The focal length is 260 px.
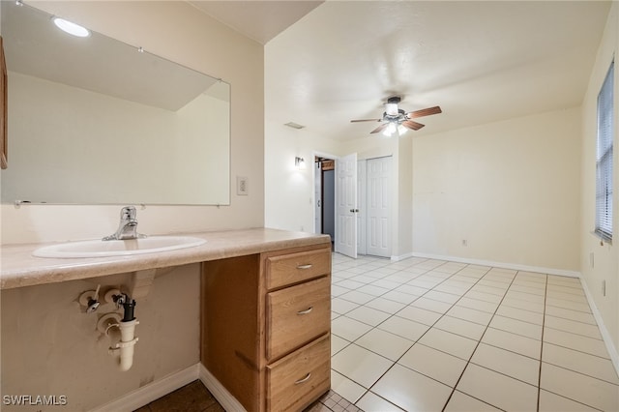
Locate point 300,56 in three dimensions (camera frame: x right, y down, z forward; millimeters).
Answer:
(-84, -1369, 2340)

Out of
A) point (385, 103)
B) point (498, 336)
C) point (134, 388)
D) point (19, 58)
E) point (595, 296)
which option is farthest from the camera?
point (385, 103)

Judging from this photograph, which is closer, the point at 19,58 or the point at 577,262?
the point at 19,58

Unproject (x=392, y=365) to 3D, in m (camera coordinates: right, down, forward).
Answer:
(0.53, 1.02, 1.64)

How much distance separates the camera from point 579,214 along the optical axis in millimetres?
3510

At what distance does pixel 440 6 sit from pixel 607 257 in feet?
7.18

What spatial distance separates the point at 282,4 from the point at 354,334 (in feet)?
7.61

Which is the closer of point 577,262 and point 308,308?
point 308,308

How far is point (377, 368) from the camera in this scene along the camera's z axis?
160 centimetres

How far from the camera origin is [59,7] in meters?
1.09

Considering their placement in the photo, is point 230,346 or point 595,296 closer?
point 230,346

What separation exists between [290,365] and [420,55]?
2.60m

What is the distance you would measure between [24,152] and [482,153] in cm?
525

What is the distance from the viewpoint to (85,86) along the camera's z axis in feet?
3.95

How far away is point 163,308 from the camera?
4.53ft

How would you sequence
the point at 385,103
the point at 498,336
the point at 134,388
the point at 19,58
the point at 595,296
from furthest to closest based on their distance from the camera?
the point at 385,103, the point at 595,296, the point at 498,336, the point at 134,388, the point at 19,58

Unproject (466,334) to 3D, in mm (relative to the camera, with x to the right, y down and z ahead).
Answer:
(1249, 1018, 2029)

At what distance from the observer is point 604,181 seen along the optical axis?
7.11ft

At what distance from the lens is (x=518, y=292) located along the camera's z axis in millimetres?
2986

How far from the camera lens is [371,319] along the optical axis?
230cm

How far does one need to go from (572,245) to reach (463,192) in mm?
1548

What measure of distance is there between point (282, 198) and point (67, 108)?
326cm

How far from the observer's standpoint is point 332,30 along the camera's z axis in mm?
1985
